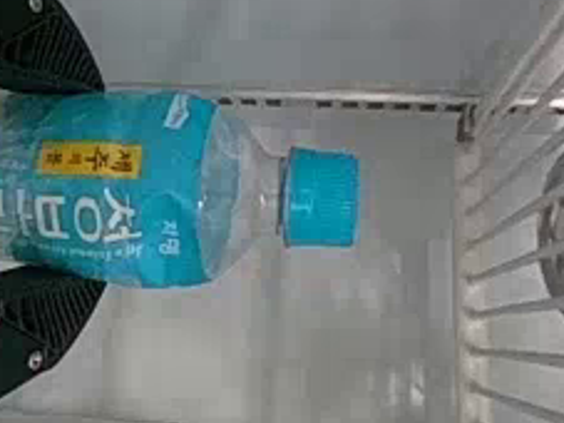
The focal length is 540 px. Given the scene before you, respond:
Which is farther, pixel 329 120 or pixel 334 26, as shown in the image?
pixel 329 120

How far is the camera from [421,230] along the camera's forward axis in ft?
1.017

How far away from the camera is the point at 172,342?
311mm

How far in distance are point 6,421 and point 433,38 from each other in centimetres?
30.5

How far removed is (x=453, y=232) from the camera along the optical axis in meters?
0.309

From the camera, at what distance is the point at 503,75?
0.779ft

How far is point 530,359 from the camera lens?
0.186 m

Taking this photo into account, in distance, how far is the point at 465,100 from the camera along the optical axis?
281 mm

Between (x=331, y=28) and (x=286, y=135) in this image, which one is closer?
(x=331, y=28)

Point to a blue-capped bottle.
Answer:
(118, 190)

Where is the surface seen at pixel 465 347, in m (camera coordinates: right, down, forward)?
(0.088, 0.065, 0.264)

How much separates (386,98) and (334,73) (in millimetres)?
35

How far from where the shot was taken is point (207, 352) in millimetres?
310

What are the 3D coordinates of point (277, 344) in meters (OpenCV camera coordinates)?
(-0.003, 0.074, 0.308)

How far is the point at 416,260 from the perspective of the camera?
309 mm

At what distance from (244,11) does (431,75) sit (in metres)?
0.102

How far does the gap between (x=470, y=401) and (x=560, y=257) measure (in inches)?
4.46

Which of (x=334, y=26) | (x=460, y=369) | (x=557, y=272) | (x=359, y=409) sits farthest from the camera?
(x=359, y=409)
